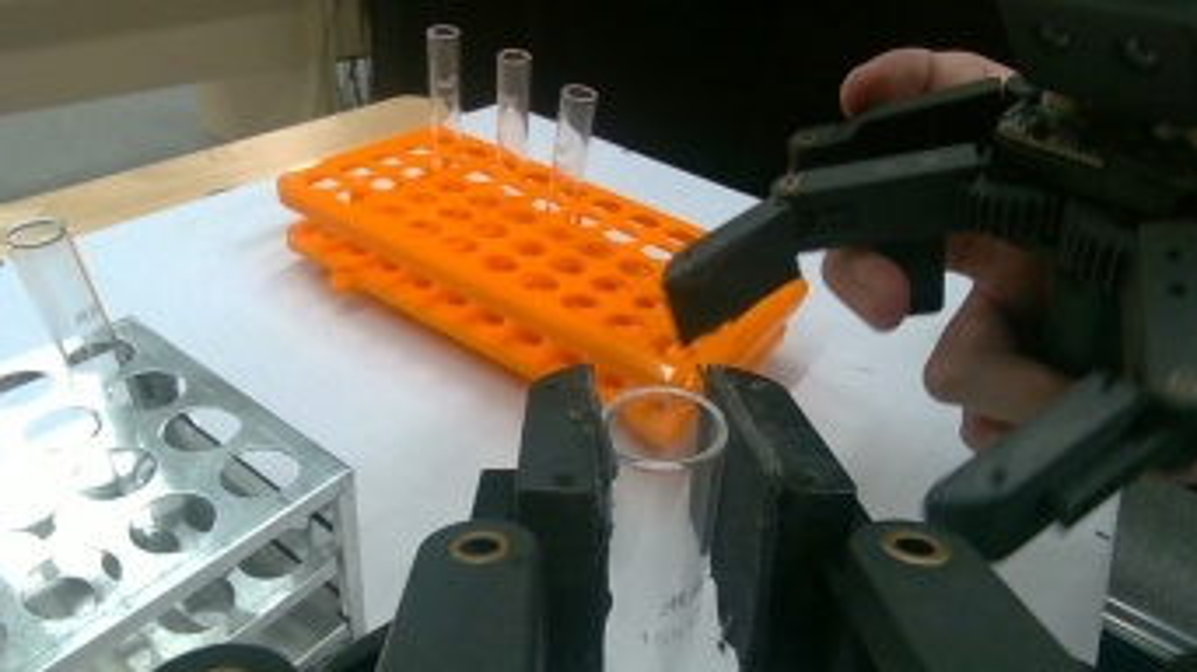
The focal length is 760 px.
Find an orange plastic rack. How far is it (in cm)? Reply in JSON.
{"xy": [519, 271], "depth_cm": 33.1}
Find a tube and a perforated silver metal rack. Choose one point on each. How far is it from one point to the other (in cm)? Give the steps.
Tube: pixel (40, 246), depth ≈ 18.9 cm
Perforated silver metal rack: pixel (92, 519), depth ≈ 17.4 cm
Gap across the image ≈ 7.0 cm
Depth gap = 18.9 - 17.4 = 1.5 cm
Total distance = √(gap across the image² + depth gap²) = √(7.0² + 1.5²) = 7.2 cm
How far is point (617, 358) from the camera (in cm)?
30.0
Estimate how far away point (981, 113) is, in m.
0.192
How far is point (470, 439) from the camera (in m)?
0.319
